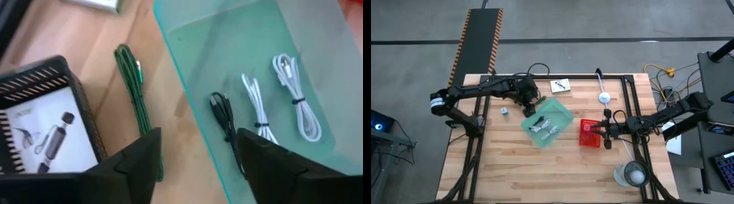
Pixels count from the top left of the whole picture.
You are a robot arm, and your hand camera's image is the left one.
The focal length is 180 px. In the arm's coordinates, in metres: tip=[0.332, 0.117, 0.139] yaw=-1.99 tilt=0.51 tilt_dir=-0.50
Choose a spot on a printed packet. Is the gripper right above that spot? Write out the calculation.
Printed packet: pixel (39, 127)
Going straight down, the gripper lands at: (186, 134)
Gap right in the picture ~ -0.171 m
Gap up in the picture ~ 0.008 m
Picture right, in the arm's axes = (cos(yaw), sin(yaw)) = (cos(-1.99), sin(-1.99)) = (-0.407, -0.913)
Picture up, in the arm's axes = (-sin(yaw), cos(yaw)) = (0.913, -0.407)
Move = gap right * picture right + gap up * picture up = -0.171 * (-0.407, -0.913) + 0.008 * (0.913, -0.407) = (0.077, 0.153) m
New position = tip + move = (0.332, 0.117) + (0.077, 0.153) = (0.409, 0.270) m
Distance to move = sqrt(0.077**2 + 0.153**2) = 0.171 m
Lined up (within 0.02 m)? 0.171 >= 0.02, so no
